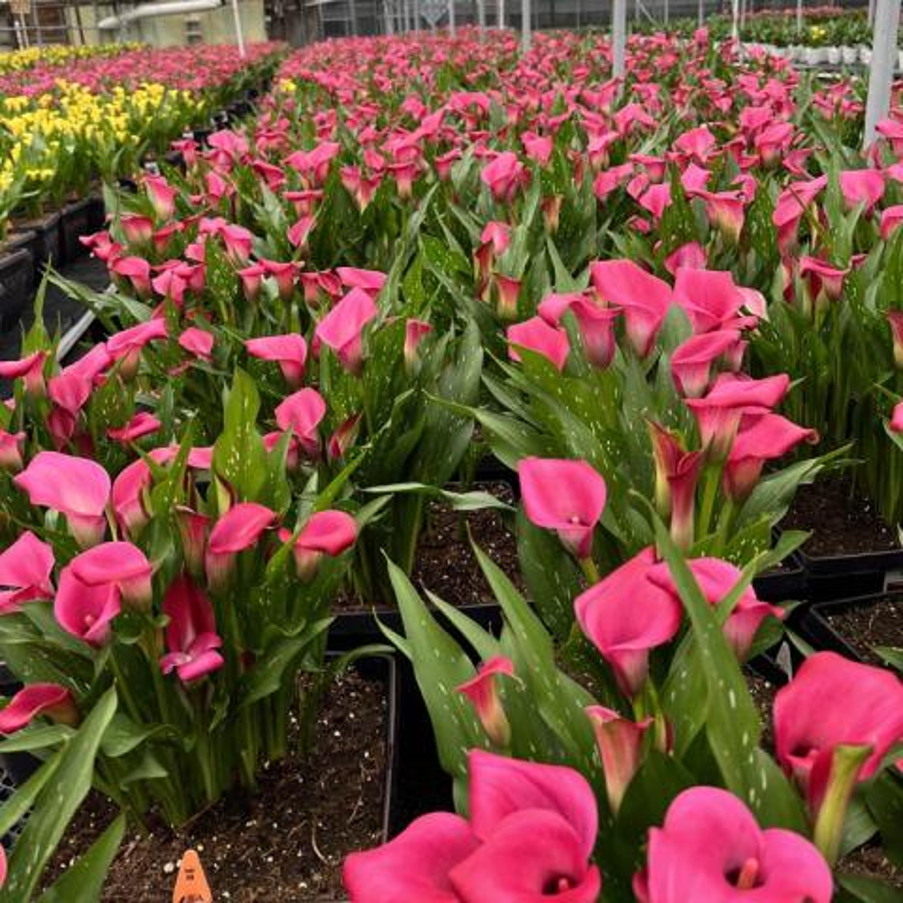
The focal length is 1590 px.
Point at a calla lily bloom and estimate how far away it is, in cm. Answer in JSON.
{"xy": [629, 619], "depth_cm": 92.4}
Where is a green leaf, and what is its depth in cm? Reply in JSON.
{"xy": [730, 706], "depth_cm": 89.1}
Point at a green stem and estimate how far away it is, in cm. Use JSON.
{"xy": [838, 800], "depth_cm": 83.2}
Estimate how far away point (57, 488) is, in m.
1.16
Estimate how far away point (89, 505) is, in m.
1.16
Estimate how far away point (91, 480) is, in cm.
116.7
